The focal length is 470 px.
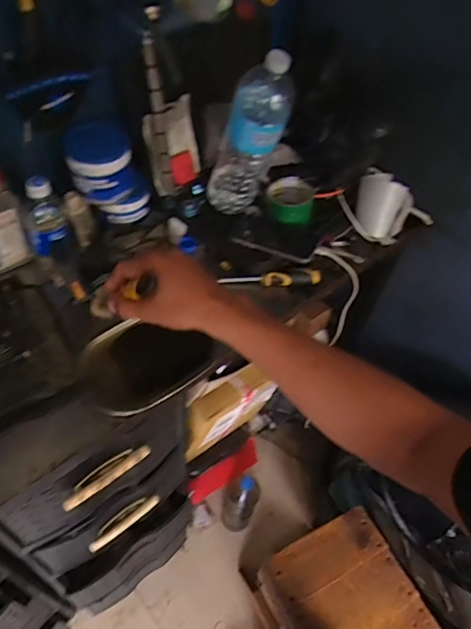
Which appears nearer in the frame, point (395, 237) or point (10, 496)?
point (10, 496)

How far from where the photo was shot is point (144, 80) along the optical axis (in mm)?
741

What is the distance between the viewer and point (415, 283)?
1.06 metres

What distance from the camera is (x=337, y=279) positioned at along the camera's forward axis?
892mm

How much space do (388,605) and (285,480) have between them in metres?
0.52

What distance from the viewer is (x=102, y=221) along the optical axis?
84.9 centimetres

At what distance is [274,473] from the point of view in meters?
1.44

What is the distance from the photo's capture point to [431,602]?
52.06 inches

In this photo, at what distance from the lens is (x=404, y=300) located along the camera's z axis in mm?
1125

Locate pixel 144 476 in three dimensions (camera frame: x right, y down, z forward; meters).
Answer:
(-0.161, 0.287, 0.834)

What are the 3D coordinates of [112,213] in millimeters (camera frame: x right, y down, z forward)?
(-220, -180, 844)

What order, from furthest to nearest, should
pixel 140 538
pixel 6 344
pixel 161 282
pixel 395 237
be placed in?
pixel 140 538 → pixel 395 237 → pixel 6 344 → pixel 161 282

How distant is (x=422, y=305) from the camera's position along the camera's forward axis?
3.596ft

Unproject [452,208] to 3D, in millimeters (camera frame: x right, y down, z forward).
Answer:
(406, -198, 884)

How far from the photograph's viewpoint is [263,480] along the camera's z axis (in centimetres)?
142.9

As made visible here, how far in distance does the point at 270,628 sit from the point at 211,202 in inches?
41.12

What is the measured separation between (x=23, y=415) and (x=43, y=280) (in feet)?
0.95

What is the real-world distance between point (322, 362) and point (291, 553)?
0.73 m

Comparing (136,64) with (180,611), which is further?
(180,611)

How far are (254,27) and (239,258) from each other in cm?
44.1

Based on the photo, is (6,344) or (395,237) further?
(395,237)

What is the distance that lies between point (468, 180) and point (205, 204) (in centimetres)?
45.8

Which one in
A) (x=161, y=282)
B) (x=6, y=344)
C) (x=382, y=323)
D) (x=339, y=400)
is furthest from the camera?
(x=382, y=323)
